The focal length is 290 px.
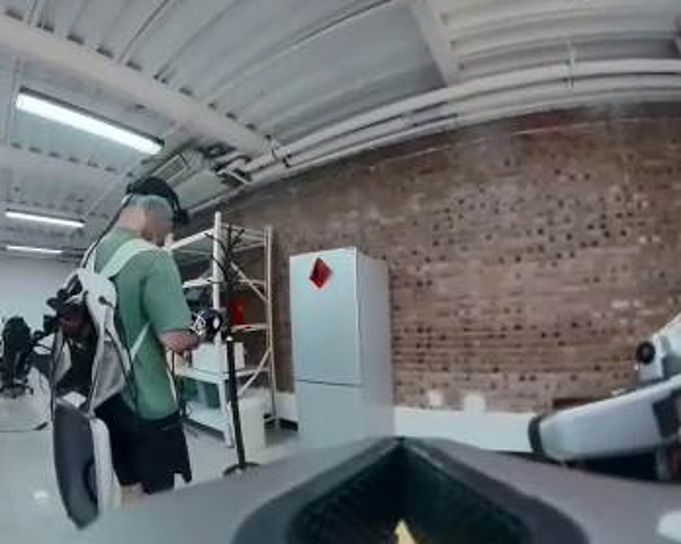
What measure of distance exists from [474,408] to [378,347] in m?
0.835

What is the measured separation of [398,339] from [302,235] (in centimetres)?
137.3

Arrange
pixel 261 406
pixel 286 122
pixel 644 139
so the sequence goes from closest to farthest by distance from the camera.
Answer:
pixel 644 139 → pixel 261 406 → pixel 286 122

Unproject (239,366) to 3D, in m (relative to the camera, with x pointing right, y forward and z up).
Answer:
(-0.984, 2.738, -0.893)

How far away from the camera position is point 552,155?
5.579 feet

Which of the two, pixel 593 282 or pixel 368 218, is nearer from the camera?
pixel 593 282

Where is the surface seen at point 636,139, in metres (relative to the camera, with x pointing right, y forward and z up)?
(2.008, 1.351, 0.995)

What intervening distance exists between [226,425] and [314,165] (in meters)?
2.527

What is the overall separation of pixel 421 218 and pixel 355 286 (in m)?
0.863

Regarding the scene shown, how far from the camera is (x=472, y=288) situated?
1945 mm

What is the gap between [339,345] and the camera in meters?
1.797

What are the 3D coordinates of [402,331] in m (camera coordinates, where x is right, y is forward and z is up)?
(0.472, 2.214, -0.465)

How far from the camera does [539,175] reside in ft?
5.736

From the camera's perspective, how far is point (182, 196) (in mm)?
3618

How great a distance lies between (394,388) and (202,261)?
293.5 centimetres

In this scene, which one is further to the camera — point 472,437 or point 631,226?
point 472,437

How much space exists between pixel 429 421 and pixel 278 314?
1.758 m

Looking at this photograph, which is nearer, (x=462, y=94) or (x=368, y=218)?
(x=462, y=94)

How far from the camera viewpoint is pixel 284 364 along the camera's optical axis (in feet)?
9.366

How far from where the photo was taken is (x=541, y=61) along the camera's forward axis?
1.659 meters

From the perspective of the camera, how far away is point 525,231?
5.822 feet

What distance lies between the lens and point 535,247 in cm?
172.6

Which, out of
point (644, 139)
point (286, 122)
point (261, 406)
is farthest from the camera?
point (286, 122)
